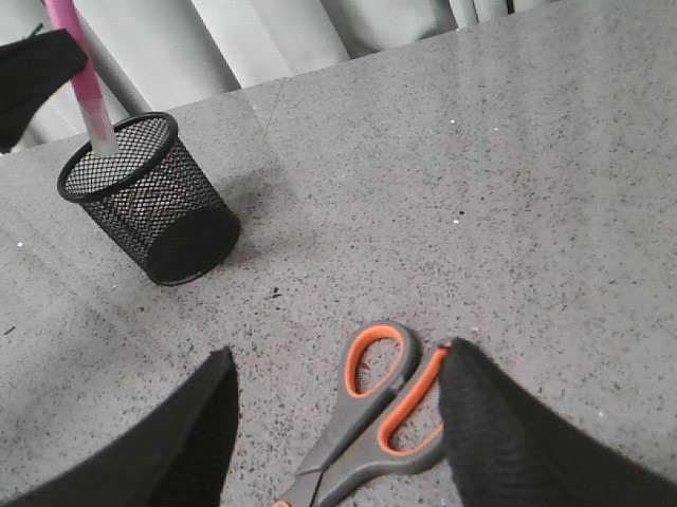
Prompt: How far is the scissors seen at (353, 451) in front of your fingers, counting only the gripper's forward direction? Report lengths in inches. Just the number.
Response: 3.7

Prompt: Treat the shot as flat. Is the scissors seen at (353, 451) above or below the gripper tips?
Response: below

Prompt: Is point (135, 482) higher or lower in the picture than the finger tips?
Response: lower

